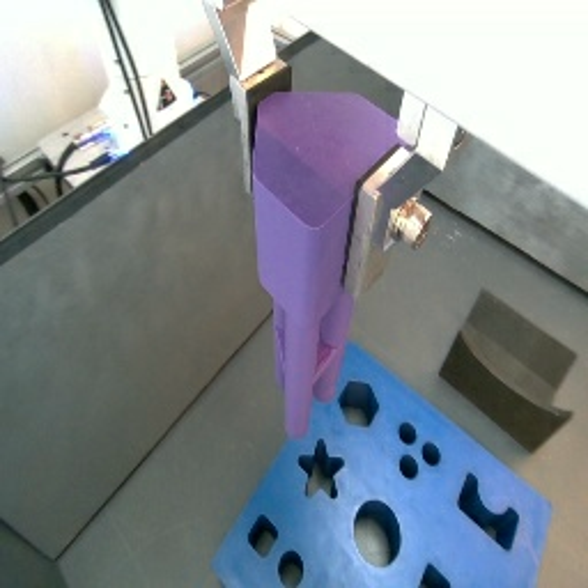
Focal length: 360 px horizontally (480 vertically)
Q1. The surface at [281, 155] and the surface at [575, 341]: which one is nearer to the camera?
(A) the surface at [281, 155] (B) the surface at [575, 341]
A1. (A) the surface at [281, 155]

Q2. distance from the surface at [157, 534] to the surface at [281, 155]?
(A) 8.5 centimeters (B) 35.3 centimeters (C) 17.3 centimeters
A2. (B) 35.3 centimeters

Q3. What depth would a depth sensor at the camera report for the surface at [430, 556]?
(A) 19.9 centimeters (B) 31.6 centimeters (C) 79.7 centimeters (D) 50.1 centimeters
A3. (B) 31.6 centimeters

